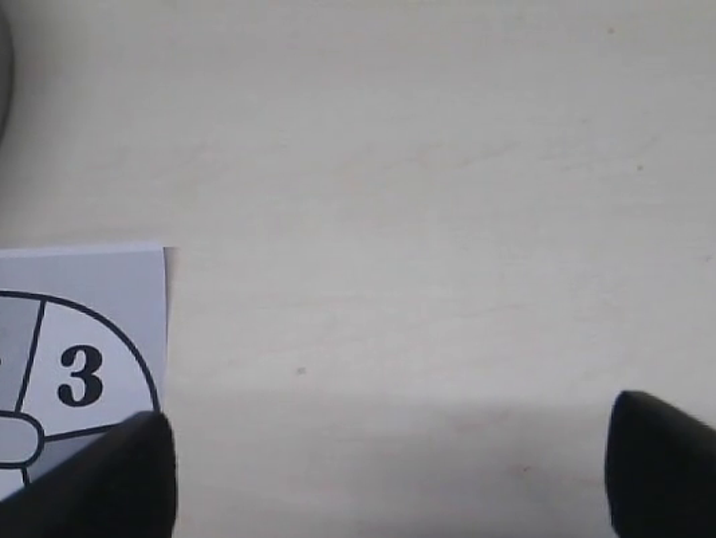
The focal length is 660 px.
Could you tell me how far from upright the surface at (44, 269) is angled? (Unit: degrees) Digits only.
89
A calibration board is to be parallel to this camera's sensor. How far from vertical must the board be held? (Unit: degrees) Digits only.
72
